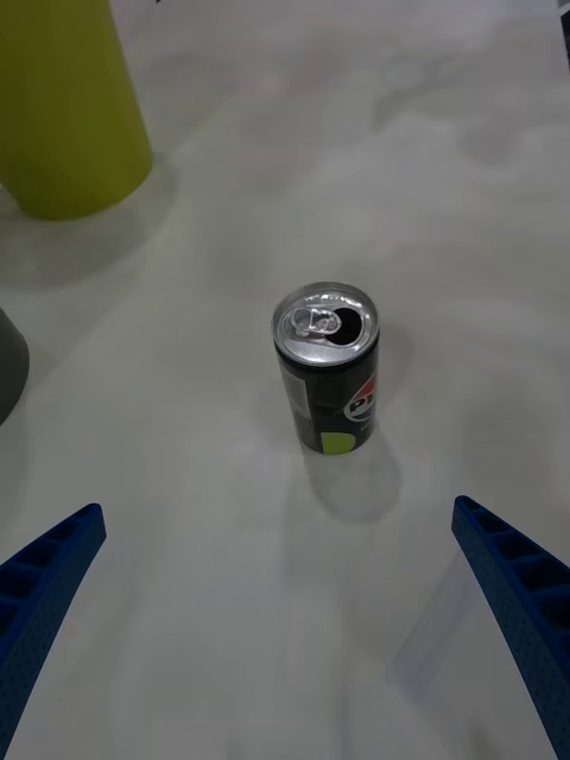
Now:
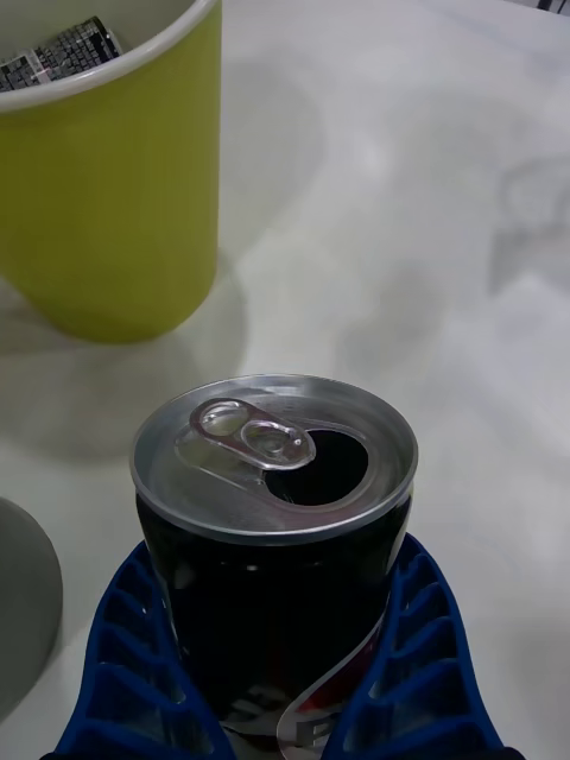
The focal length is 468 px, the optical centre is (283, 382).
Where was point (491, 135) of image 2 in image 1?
[367, 48]
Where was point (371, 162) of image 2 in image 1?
[270, 83]
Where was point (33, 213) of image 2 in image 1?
out of view
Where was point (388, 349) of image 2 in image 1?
[286, 179]
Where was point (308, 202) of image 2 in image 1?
[222, 114]
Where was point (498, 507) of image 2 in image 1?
[382, 251]
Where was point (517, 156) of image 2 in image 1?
[389, 53]
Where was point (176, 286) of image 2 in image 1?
[107, 147]
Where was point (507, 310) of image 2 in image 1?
[385, 138]
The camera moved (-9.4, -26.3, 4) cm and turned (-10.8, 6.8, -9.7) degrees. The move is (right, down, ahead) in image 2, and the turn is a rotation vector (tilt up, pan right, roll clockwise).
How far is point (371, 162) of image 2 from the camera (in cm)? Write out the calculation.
Same point in image 1: (270, 83)
Lens distortion: small
Without the rotation = (270, 83) rotated by (10.8, -6.8, 9.7) degrees = (275, -64)
Shift in y = -64 − 162 = -226 px
Pixels from centre = -64 − 382 = -446 px
Depth = (focal length × move down − pixels from centre × move ahead) / shift = (468 × (-26.3) − (-446) × 4) / (-226) = (-12308.4 − (-1784)) / (-226) = -10524.4 / (-226) = 46.6 cm
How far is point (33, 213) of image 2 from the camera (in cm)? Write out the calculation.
Same point in image 1: out of view, so can't triangulate
Estimated depth ≈ 21.2 cm
